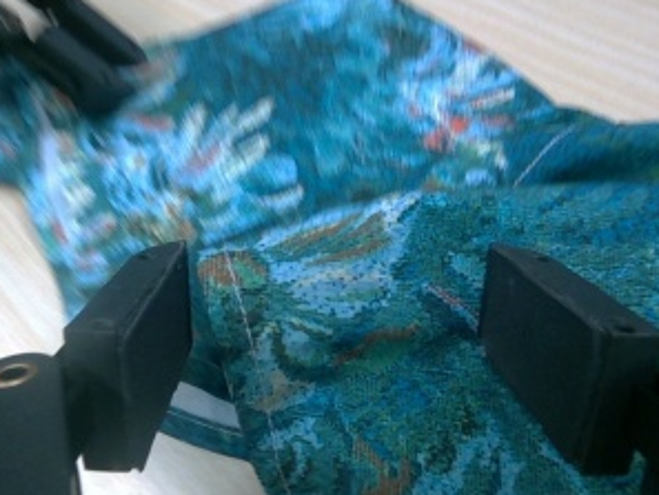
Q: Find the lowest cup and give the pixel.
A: I can't tell, because I don't see any lowest cup.
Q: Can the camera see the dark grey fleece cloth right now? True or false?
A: false
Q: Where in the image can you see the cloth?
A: (347, 165)
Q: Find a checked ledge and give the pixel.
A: I can't answer that: there isn't a checked ledge in the photo.
